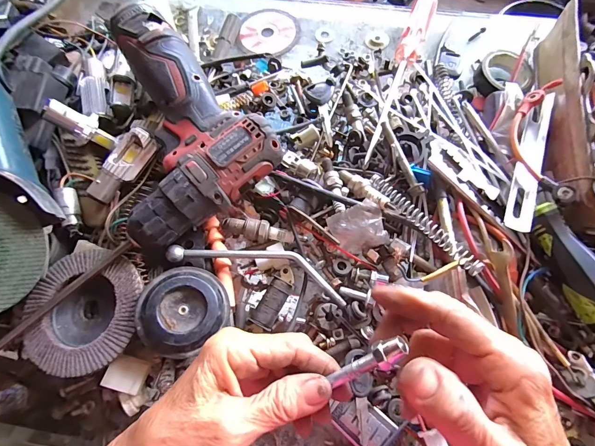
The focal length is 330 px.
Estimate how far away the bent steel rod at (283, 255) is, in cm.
28.3
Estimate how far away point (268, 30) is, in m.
0.391
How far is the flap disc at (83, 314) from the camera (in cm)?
26.1
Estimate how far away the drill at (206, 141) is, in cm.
29.6
